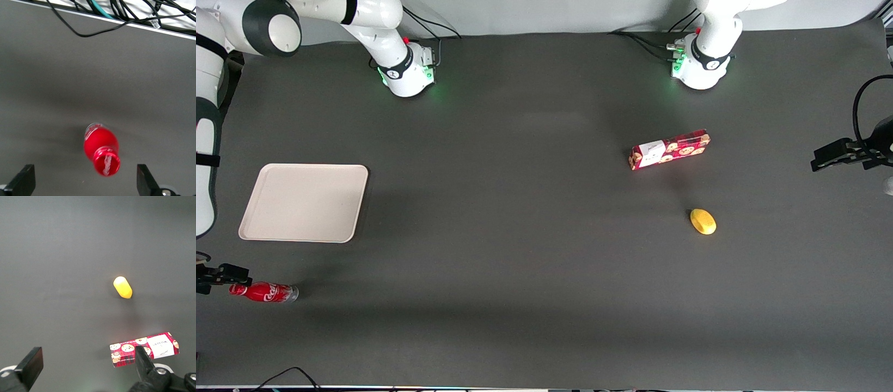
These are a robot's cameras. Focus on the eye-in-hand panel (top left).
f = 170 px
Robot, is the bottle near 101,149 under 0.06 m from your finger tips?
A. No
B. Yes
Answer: B
